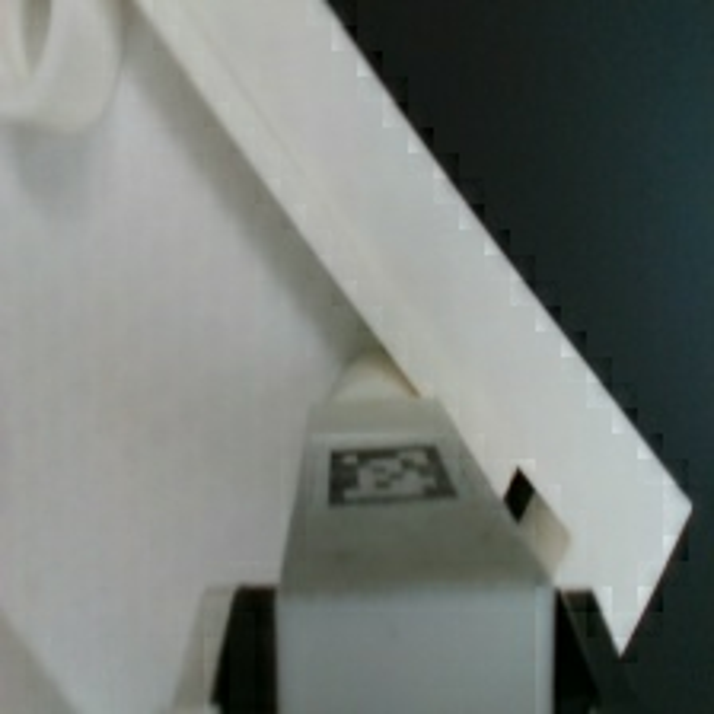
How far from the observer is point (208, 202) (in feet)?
0.471

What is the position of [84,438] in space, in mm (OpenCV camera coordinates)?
(-84, 15, 154)

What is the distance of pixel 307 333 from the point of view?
14.4cm

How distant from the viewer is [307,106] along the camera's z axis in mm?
116

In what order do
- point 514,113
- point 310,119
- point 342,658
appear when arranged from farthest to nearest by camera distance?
point 514,113 > point 310,119 > point 342,658

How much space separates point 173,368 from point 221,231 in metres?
0.027

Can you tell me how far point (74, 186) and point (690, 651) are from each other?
0.639 ft

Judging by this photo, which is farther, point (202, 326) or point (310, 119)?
point (202, 326)

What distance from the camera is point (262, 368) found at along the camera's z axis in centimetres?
14.6

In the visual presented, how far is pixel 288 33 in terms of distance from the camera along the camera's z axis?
115 millimetres

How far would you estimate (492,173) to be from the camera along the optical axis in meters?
0.139

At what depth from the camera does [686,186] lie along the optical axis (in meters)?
0.135

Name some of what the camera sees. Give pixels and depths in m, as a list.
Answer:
- leg [374, 377]: 0.132 m

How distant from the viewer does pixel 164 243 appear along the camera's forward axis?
0.146m

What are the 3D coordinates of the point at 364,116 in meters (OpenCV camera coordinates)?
(0.001, -0.030, 0.115)

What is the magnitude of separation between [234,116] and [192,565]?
0.079m

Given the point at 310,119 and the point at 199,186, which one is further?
the point at 199,186

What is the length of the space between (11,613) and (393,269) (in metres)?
0.141
